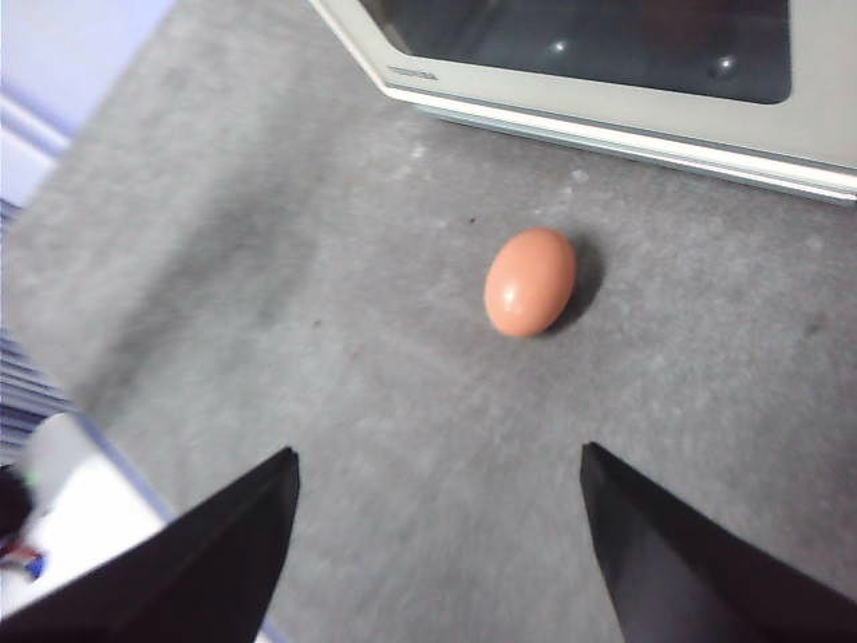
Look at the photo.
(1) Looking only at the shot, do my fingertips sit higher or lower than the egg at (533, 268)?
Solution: Lower.
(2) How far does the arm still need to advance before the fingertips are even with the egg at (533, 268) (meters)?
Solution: 0.184 m.
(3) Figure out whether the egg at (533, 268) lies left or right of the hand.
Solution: Right.
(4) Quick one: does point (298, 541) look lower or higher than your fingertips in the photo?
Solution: Lower.
